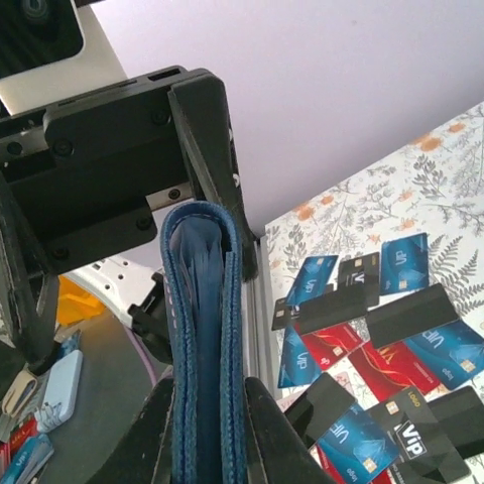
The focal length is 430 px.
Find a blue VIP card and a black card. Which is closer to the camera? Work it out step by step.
Blue VIP card: at (455, 352), depth ≈ 38.8 cm
Black card: at (419, 312), depth ≈ 44.0 cm
Depths: 38.8 < 44.0
Closer to the camera: blue VIP card
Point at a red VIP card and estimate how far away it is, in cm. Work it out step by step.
Position in the image: (390, 368)
Opposite edges: (370, 388), (413, 355)
Apparent size = √((413 - 370)² + (388 - 355)²) = 54 px
True size ≈ 5.2 cm
Depth = focal length · true size / apparent size = 430 · 5.2 / 54 = 41.4 cm
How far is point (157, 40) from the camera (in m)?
0.616
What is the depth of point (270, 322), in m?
0.570
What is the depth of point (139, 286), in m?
0.486
